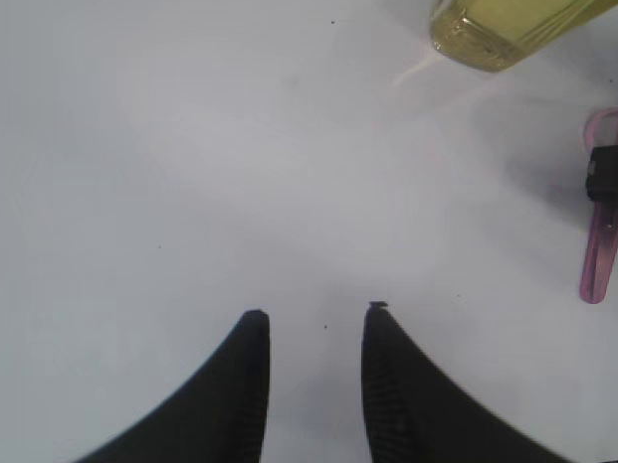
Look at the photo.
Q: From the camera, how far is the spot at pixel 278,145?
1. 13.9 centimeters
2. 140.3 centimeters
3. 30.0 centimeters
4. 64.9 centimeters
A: 3
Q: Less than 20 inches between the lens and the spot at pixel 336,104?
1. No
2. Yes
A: 2
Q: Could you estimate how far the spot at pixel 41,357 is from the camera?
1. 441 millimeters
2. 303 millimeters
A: 2
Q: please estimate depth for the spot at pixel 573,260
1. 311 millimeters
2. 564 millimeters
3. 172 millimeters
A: 1
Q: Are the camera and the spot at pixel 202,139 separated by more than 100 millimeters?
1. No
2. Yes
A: 2
